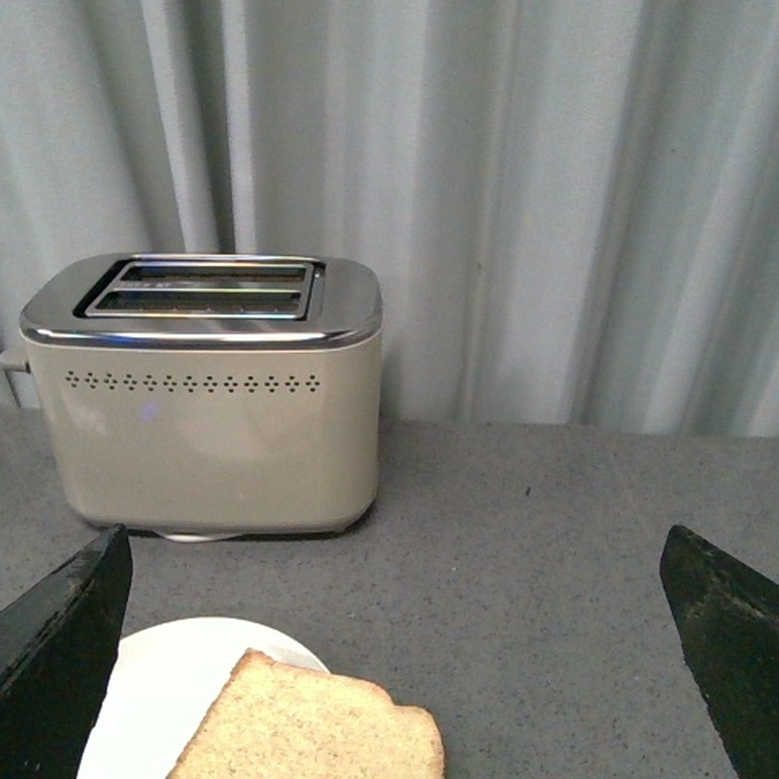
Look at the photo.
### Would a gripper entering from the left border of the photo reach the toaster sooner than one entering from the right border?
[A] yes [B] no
A

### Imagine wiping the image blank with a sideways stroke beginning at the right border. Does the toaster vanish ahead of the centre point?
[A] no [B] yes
A

